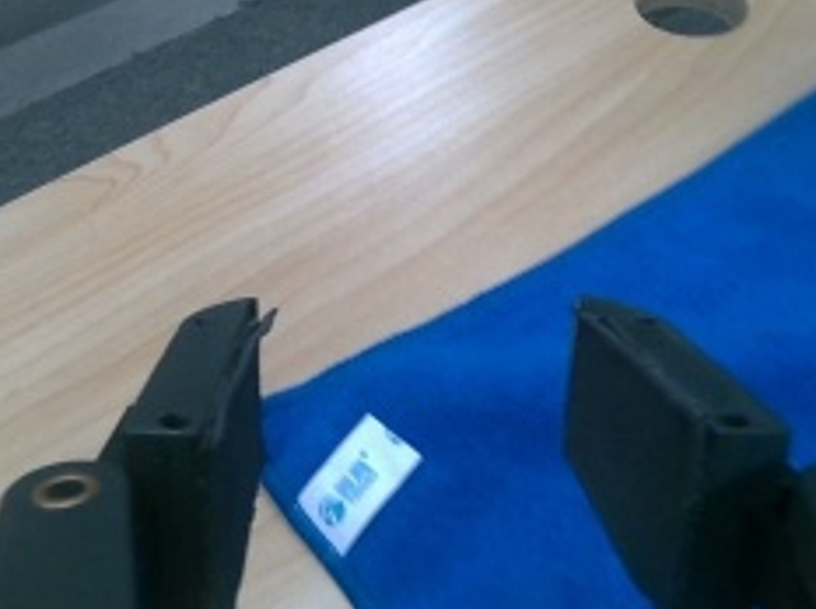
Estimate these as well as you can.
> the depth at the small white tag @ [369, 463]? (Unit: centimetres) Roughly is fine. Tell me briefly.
The range from the camera to the small white tag @ [369, 463] is 22 centimetres.
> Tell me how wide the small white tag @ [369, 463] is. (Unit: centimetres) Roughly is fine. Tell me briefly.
Edge to edge, the small white tag @ [369, 463] spans 2 centimetres.
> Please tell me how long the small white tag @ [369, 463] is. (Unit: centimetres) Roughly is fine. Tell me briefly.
The actual length of the small white tag @ [369, 463] is close to 3 centimetres.
